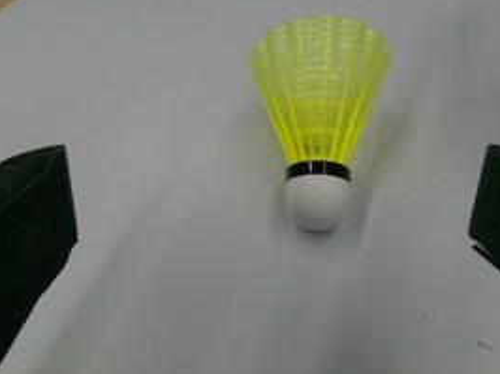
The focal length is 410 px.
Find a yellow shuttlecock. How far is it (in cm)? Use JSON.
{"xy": [320, 59], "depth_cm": 16.5}
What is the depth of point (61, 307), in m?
0.17
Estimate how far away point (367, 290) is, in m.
0.15
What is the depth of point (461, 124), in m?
0.20
